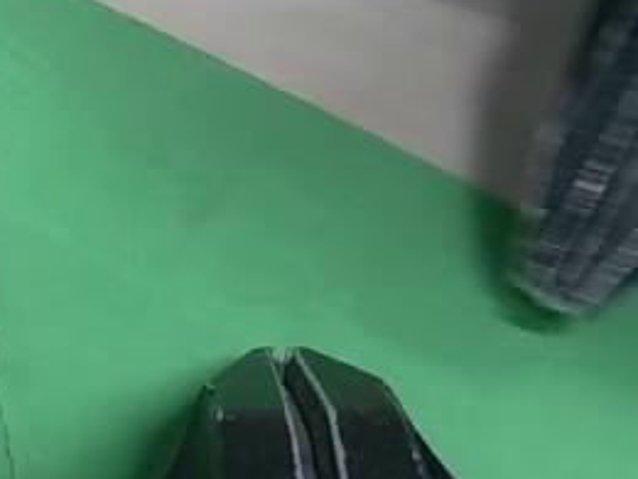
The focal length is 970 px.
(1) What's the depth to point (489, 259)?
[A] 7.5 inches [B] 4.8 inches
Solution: B
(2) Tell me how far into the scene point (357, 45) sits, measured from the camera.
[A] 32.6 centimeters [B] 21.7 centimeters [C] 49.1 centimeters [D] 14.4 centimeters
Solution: D
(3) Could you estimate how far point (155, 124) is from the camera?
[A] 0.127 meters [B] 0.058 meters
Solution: A
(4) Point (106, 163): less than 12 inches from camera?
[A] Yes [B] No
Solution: A
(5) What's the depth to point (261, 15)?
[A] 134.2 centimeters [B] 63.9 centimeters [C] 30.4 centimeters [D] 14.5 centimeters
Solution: D
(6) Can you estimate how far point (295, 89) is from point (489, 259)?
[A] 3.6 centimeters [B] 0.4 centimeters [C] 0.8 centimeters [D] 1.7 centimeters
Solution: A
